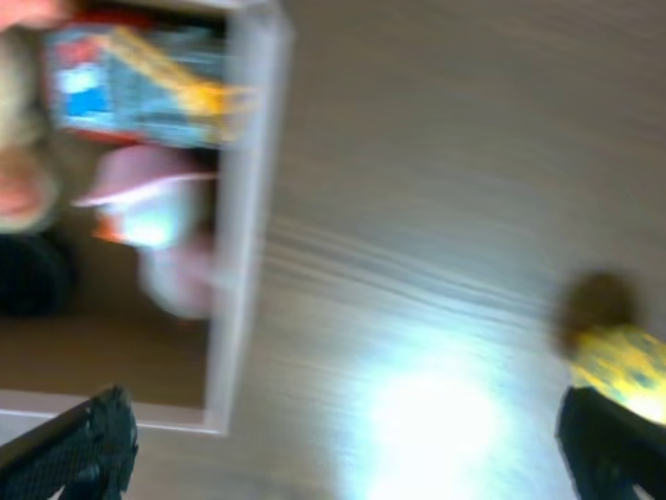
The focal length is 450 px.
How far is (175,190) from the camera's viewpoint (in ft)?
0.766

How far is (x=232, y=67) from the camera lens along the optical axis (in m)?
0.214

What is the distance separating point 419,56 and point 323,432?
0.918 feet

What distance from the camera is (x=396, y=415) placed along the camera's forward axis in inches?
13.86

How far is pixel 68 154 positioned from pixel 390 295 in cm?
22.3

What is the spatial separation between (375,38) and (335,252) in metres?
0.135

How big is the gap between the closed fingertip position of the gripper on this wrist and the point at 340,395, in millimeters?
260

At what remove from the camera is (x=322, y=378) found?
1.107 feet

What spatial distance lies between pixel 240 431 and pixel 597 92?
34.6cm

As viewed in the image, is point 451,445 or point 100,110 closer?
point 100,110

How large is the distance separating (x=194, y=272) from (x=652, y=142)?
30.2cm

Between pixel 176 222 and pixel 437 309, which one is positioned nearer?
pixel 176 222

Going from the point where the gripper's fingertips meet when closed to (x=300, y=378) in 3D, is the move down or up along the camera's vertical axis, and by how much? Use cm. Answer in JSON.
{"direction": "down", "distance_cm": 6.1}

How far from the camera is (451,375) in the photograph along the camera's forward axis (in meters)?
0.342

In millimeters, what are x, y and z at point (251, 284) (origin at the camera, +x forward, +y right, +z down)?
(310, -55, 23)

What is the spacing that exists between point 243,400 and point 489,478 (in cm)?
22.0

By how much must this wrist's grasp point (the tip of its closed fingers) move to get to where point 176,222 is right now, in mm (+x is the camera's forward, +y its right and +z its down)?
(146, -86, -49)

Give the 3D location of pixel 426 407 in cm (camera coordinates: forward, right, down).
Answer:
(35.1, 7.4, 12.4)

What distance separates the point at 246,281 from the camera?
1.015ft

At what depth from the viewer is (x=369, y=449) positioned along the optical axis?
1.187 feet

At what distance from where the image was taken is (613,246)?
0.311m

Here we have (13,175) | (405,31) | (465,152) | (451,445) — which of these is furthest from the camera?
(451,445)

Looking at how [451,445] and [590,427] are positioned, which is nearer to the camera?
[590,427]

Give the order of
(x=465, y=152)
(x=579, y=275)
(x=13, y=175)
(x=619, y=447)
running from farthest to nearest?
1. (x=579, y=275)
2. (x=465, y=152)
3. (x=13, y=175)
4. (x=619, y=447)

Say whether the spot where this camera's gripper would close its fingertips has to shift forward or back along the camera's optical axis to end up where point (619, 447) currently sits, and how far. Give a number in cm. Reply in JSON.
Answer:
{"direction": "back", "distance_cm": 2.1}

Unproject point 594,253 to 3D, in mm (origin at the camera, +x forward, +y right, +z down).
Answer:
(313, 187, 3)

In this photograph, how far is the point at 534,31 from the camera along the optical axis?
0.263 m
